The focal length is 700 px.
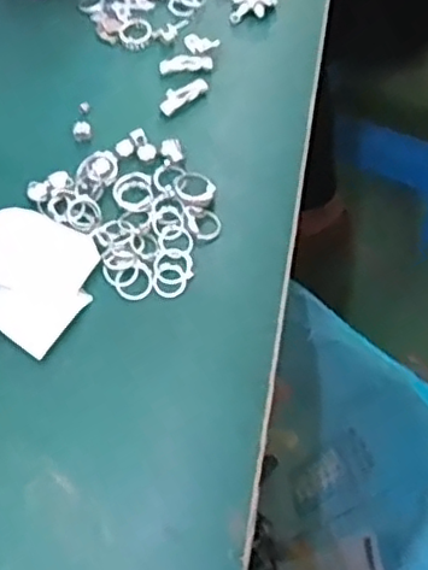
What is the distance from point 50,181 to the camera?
1.447 feet

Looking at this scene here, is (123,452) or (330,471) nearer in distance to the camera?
(123,452)

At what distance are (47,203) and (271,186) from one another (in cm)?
14.0

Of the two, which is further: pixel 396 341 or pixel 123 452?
pixel 396 341

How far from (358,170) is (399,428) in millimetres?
624

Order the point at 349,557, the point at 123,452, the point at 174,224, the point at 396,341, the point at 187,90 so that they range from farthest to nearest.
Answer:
the point at 396,341 > the point at 349,557 > the point at 187,90 > the point at 174,224 > the point at 123,452

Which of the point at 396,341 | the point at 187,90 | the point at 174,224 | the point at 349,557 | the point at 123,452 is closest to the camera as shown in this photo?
the point at 123,452

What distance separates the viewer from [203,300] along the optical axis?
410 mm

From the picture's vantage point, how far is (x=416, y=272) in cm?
117.8

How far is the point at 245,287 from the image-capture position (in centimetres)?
41.2

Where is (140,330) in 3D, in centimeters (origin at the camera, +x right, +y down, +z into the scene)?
(-4.3, 2.6, 40.4)

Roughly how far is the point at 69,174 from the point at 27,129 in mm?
47

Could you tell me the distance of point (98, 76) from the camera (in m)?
0.482

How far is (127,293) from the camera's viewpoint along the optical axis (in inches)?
16.16

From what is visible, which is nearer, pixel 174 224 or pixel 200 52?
pixel 174 224

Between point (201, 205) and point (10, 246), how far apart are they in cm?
12.0

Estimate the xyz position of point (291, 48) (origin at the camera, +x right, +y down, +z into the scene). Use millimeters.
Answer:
(52, -163, 491)

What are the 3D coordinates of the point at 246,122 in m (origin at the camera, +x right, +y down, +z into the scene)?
(0.020, -0.107, 0.466)

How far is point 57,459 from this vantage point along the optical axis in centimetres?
37.0

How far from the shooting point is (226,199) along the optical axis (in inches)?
17.21

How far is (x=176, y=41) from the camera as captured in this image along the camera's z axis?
49.9 cm

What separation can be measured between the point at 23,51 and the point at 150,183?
15.0cm

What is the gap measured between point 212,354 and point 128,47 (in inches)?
9.38
